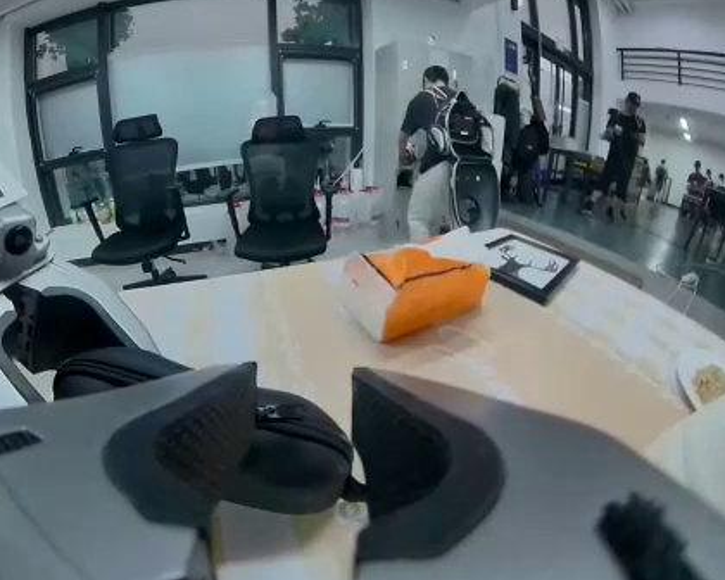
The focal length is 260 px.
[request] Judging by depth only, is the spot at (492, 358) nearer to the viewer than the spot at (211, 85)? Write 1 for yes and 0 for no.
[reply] 1
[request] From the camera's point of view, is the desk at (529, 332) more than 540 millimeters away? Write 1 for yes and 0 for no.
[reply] 0
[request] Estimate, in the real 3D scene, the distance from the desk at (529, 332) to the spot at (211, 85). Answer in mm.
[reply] 2784 millimeters
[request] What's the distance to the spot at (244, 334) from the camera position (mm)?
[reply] 262 millimeters
